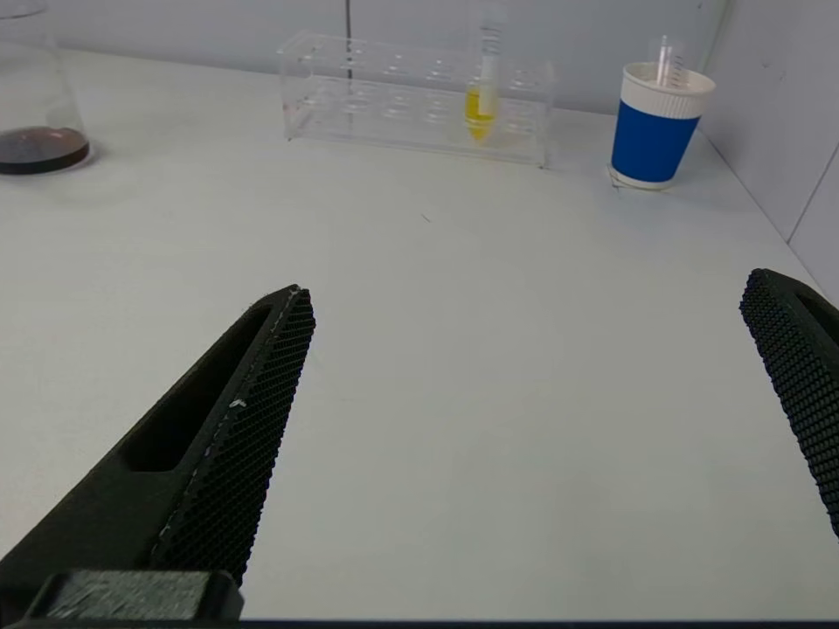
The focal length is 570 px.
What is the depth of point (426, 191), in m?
0.461
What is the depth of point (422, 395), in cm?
28.9
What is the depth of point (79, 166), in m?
0.429
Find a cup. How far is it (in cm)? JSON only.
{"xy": [659, 107], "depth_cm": 45.9}
